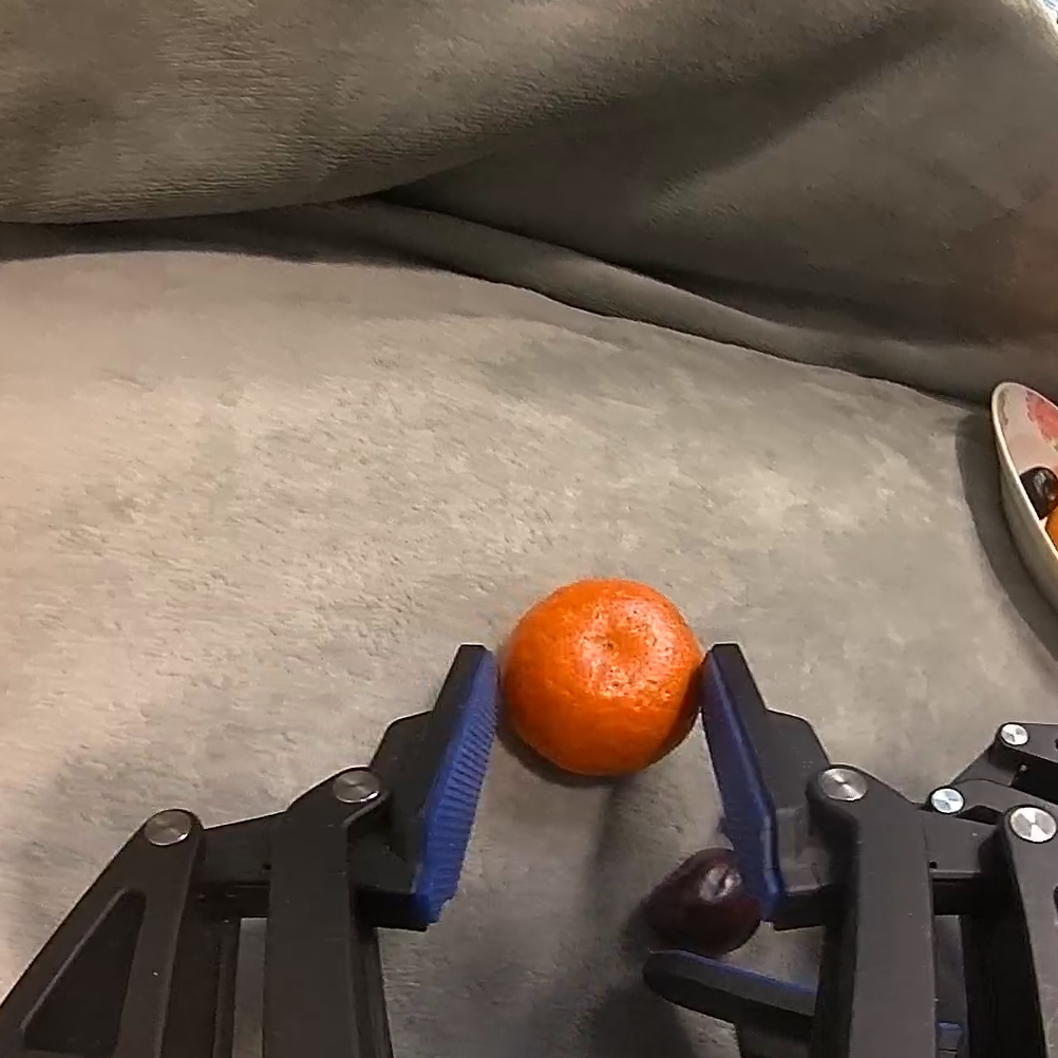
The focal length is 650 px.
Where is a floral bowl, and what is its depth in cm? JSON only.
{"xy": [1023, 429], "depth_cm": 29.6}
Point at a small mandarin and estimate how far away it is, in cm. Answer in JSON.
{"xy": [601, 688], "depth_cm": 11.4}
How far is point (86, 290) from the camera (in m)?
0.145
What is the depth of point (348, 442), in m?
0.155
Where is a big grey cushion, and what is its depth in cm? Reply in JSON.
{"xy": [455, 25], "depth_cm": 13.8}
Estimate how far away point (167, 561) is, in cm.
11.8
